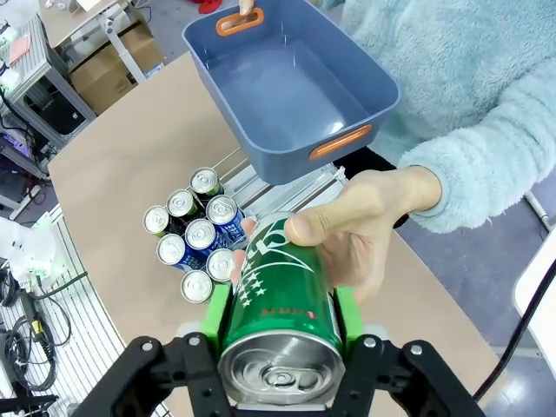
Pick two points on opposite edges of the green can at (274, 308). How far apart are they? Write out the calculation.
Real size ≈ 4.1 cm
Edge pixels: (231, 308), (333, 308)
Size in the image = 333 - 231 = 102 px
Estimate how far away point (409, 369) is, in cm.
8.9
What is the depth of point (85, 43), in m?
1.690
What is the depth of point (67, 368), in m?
0.703
